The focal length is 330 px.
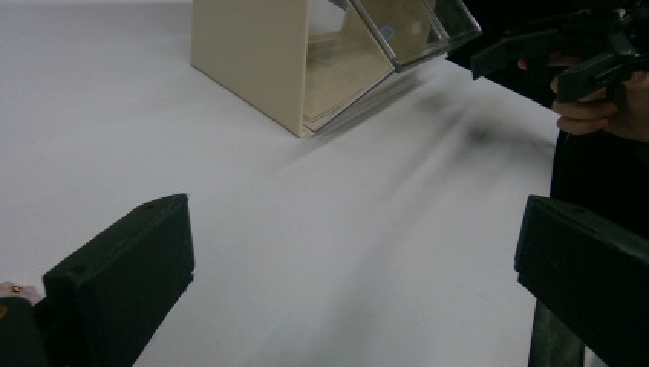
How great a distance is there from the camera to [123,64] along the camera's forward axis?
0.265 meters

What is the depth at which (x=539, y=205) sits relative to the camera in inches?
3.01

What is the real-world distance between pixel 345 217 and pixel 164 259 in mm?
144

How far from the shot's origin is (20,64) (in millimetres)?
228

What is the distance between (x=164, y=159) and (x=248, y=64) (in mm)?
102

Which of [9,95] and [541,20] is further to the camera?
[541,20]

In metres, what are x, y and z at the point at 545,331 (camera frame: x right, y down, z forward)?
(0.127, 0.085, 0.190)

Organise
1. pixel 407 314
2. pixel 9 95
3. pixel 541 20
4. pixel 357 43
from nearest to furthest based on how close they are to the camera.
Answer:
pixel 407 314 → pixel 9 95 → pixel 541 20 → pixel 357 43

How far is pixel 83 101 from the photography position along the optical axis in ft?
0.722

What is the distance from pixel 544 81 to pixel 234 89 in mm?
298

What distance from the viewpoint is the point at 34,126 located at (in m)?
0.193

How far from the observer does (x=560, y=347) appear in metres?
0.185

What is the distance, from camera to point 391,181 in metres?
0.256

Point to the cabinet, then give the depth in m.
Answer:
(253, 61), 0.253 m

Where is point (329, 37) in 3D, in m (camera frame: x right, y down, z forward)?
(0.007, -0.197, 0.446)

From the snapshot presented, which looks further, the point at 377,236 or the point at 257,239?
the point at 377,236

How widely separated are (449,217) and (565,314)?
179 mm

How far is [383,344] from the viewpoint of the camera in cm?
15.8
